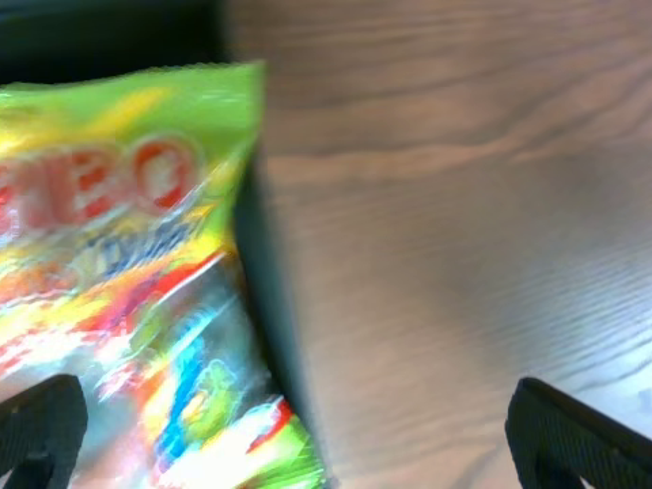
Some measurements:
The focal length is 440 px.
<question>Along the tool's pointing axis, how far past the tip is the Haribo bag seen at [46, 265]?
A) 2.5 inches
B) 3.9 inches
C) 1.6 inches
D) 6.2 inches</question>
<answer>C)</answer>
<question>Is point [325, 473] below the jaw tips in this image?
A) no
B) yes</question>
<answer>B)</answer>
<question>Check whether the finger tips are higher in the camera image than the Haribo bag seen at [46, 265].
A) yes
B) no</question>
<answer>B)</answer>
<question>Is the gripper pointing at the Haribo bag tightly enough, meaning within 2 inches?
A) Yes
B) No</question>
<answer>B)</answer>
